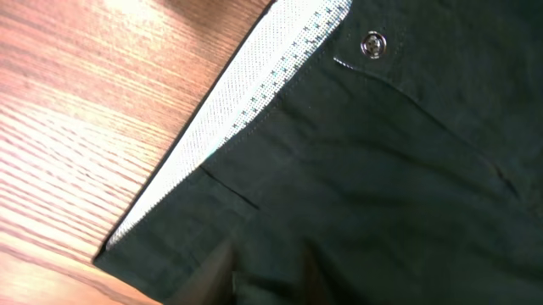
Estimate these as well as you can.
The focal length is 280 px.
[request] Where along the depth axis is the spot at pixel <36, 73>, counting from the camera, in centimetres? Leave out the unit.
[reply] 15.8
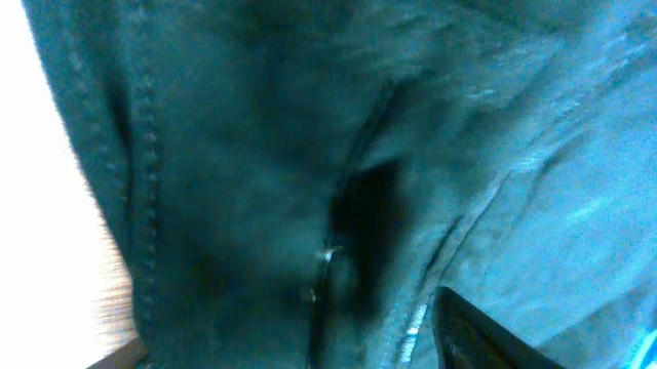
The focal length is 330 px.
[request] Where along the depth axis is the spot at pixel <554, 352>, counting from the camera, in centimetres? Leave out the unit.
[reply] 23.3
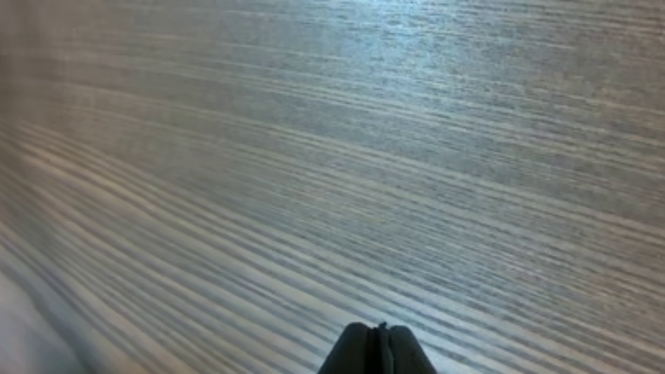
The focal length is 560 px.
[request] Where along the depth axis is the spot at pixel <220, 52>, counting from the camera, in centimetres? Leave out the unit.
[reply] 26.7
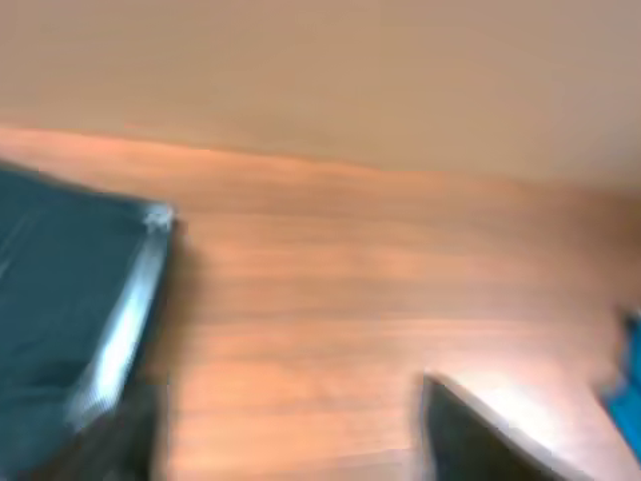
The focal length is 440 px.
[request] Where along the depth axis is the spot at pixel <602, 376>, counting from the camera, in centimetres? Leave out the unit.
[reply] 58.3
